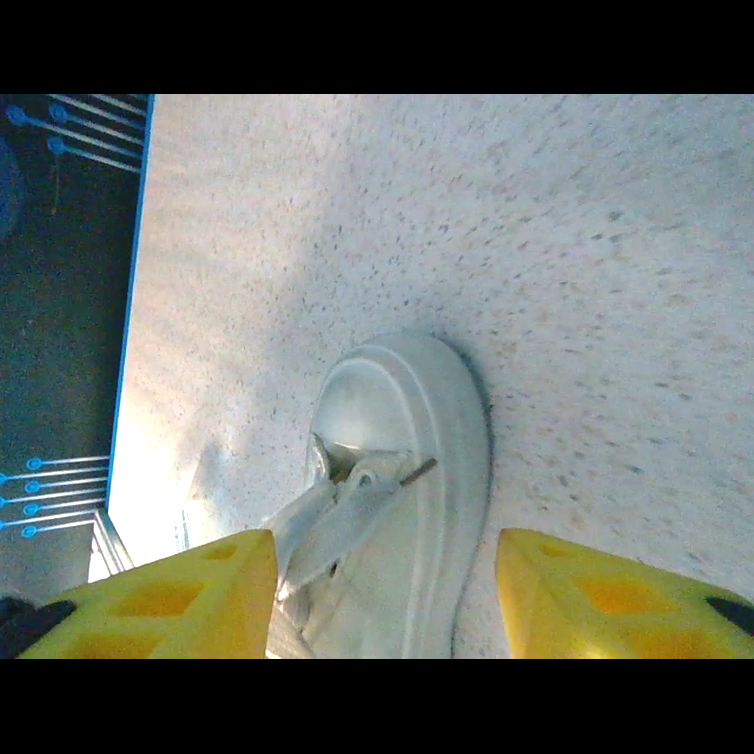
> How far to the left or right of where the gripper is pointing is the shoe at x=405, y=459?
0.9 centimetres right.
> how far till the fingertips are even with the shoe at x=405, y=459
8.6 centimetres.
